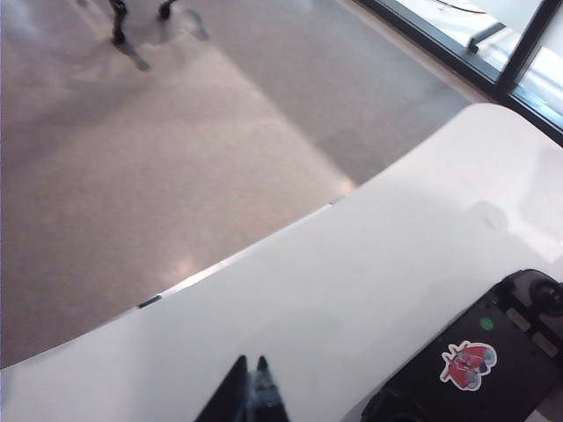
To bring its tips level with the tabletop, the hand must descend 0.242 meters.
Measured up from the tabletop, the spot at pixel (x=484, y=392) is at 0.030 meters.
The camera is 0.343 meters above the tabletop.
